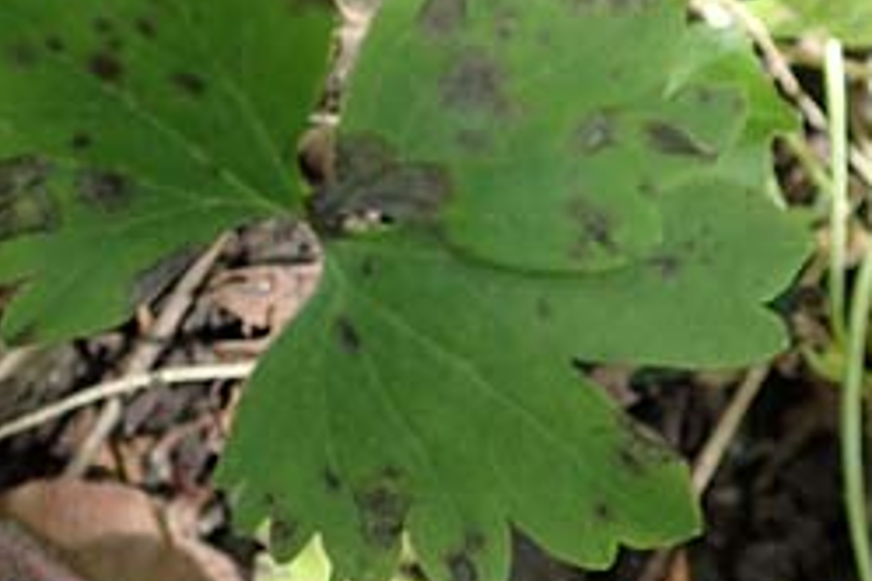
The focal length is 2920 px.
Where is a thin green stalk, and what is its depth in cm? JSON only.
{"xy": [838, 183], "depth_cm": 26.2}
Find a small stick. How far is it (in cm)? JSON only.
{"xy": [78, 470], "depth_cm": 26.0}
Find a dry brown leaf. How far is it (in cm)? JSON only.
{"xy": [148, 565], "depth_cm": 25.6}
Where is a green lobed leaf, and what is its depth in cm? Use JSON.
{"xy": [516, 267], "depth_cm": 23.3}
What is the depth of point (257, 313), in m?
0.264
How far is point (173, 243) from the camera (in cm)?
23.7
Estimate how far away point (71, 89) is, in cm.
23.6
